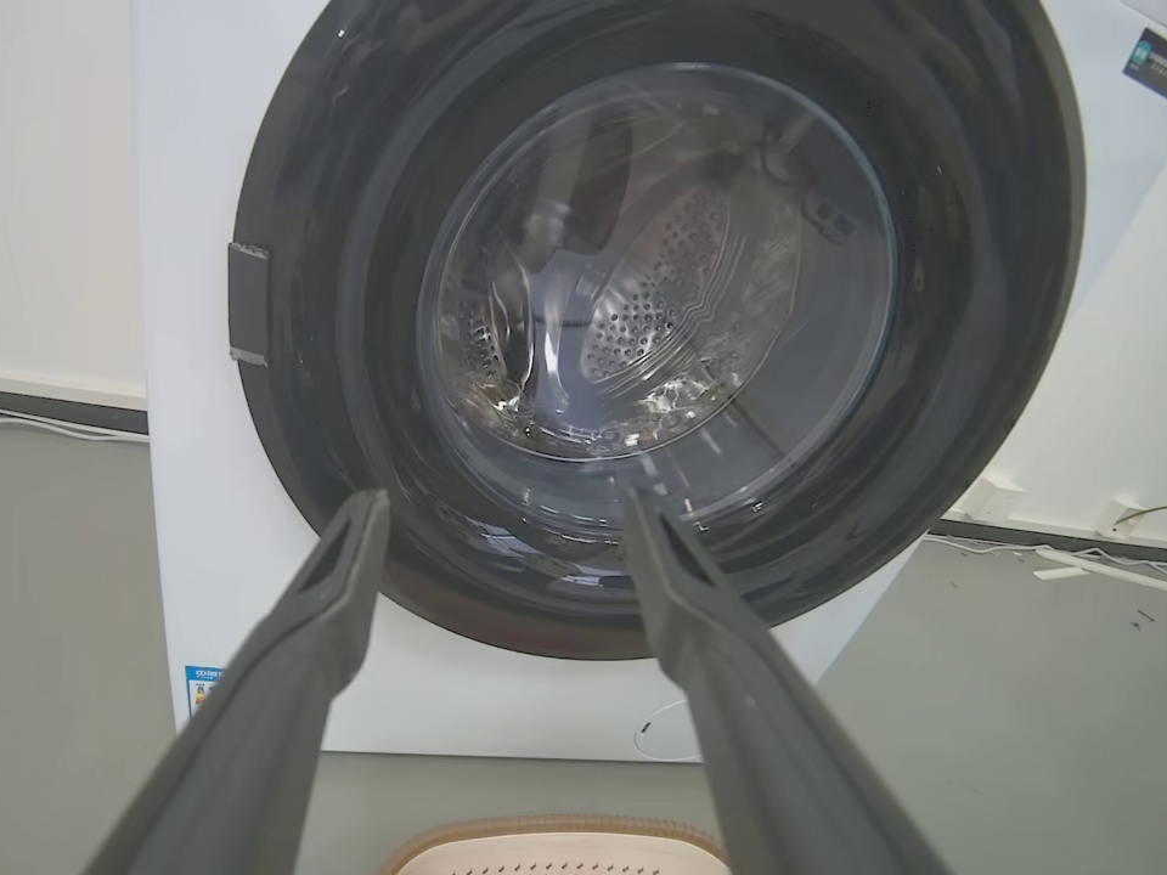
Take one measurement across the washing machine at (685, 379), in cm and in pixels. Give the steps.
True size ~ 53.5 cm
Opposite edges: (148, 379), (1036, 379)
Apparent size = 1036 - 148 = 888 px
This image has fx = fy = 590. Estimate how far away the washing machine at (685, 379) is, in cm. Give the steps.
Distance = focal length * true size / apparent size = 590 * 53.5 / 888 = 35.5 cm
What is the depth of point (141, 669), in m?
0.593
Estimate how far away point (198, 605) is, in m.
0.426
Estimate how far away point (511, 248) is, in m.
0.348
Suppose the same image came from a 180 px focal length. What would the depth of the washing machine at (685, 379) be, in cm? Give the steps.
Distance = focal length * true size / apparent size = 180 * 53.5 / 888 = 10.8 cm
